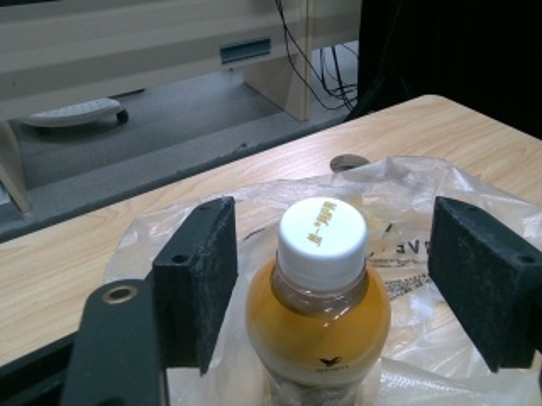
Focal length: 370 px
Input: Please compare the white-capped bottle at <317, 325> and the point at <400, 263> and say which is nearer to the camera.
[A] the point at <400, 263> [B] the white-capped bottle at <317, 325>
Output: [B]
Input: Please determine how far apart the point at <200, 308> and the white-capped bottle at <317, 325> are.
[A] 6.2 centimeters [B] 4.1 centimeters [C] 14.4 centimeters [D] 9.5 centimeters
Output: [A]
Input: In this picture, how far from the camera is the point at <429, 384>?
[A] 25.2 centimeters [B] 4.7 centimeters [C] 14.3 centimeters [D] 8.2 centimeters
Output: [C]
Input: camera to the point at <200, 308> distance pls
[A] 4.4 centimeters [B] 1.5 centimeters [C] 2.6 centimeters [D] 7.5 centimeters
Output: [D]
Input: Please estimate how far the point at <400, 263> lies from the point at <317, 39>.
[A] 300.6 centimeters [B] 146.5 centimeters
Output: [B]
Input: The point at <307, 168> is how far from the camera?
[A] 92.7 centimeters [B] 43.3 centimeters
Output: [B]
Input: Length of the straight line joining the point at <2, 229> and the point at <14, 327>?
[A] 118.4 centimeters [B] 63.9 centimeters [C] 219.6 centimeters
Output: [A]
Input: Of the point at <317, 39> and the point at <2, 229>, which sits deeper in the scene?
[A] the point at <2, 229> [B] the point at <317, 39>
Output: [B]
